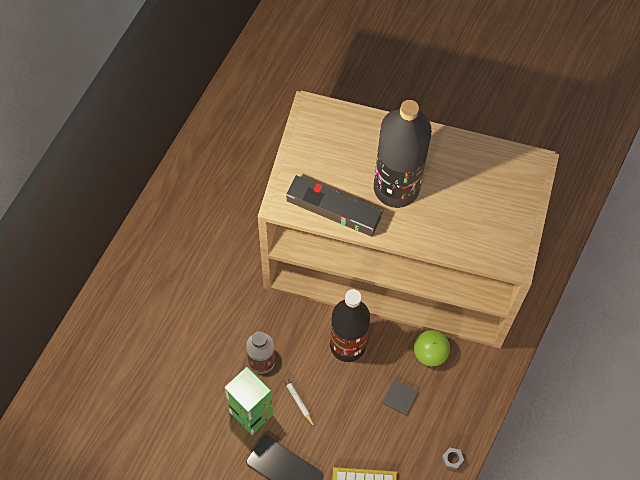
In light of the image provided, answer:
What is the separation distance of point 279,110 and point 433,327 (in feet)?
2.04

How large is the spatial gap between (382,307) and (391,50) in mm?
640

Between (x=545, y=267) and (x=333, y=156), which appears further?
(x=545, y=267)

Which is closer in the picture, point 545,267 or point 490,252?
point 490,252

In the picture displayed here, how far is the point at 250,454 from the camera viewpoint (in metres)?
2.55

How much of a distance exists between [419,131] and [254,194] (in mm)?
741

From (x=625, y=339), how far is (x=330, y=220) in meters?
1.61

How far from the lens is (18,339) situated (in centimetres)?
247.1

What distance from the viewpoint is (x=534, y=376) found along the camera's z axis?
360.0cm

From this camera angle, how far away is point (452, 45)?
2.93m

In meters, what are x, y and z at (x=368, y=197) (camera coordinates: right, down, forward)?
(0.091, -0.080, 2.354)

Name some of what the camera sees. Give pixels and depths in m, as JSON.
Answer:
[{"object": "nut", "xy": [457, 454], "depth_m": 2.549}]

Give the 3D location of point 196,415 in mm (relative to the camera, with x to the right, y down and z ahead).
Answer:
(-255, 362, 2588)

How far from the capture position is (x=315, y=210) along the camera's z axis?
2.33 meters

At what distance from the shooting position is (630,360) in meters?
3.62

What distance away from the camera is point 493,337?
2.64 meters

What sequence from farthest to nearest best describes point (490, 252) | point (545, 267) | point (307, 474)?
point (545, 267) > point (307, 474) > point (490, 252)

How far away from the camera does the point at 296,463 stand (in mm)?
2545
